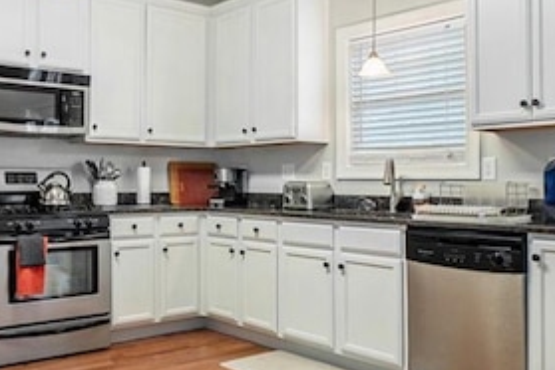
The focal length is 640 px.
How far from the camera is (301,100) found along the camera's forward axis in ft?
14.6

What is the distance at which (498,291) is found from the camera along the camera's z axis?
2.98 m

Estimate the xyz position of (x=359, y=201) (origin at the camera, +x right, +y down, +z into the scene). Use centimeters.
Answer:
(54, 11, 438)

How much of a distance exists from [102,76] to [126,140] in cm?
50

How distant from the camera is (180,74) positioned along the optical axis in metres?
4.97

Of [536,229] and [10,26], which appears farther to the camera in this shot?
[10,26]

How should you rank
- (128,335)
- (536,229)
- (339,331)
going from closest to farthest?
(536,229) → (339,331) → (128,335)

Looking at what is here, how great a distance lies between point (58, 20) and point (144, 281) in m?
1.90

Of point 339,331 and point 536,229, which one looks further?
point 339,331

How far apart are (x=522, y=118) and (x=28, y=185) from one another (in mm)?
3222

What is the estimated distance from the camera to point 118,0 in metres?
4.59

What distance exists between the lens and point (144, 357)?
399 cm

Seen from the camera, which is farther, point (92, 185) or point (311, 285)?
point (92, 185)

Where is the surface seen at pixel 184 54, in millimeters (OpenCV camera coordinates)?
(-751, -1032, 4986)

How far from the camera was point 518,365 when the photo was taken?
2929mm

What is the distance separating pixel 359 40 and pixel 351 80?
278 millimetres

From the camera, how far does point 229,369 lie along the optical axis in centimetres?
376

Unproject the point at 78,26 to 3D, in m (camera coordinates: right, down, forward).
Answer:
(-1.41, -1.12, 4.37)

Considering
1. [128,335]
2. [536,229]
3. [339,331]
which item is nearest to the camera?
[536,229]

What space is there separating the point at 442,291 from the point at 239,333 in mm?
1789

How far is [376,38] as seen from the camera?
14.3 ft

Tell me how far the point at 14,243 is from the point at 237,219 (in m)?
1.47

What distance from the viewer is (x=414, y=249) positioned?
3328 millimetres
